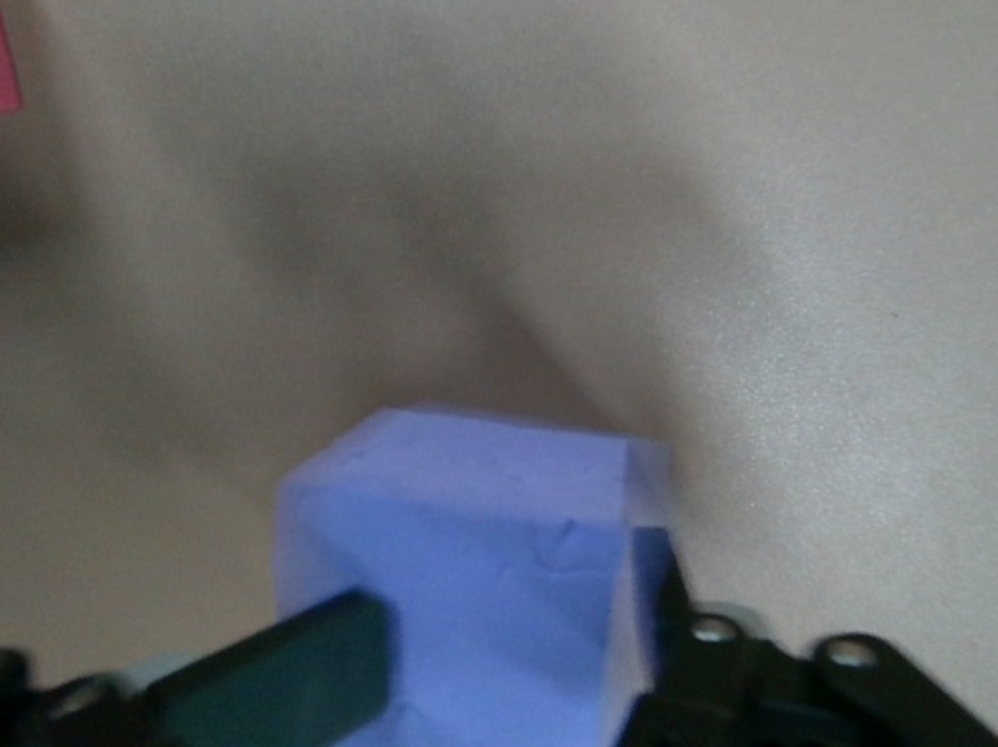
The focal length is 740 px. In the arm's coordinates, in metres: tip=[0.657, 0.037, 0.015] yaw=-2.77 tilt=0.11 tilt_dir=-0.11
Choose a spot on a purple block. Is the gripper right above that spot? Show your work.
Purple block: pixel (479, 535)
Spot straight below the gripper: (509, 560)
Error right in the picture ≈ 0.002 m
Error up in the picture ≈ 0.023 m
Picture right, in the arm's axes = (cos(yaw), sin(yaw)) = (cos(-2.77), sin(-2.77)) = (-0.932, -0.363)
Picture up, in the arm's axes = (-sin(yaw), cos(yaw)) = (0.363, -0.932)
Move = error right × picture right + error up × picture up = 0.002 × (-0.932, -0.363) + 0.023 × (0.363, -0.932) = (0.006, -0.022) m
New position = tip + move = (0.657, 0.037) + (0.006, -0.022) = (0.663, 0.015) m
Length of the move = √(0.006² + (-0.022)²) = 0.023 m
Lined up (within 0.02 m)? 0.023 ≥ 0.02, so no
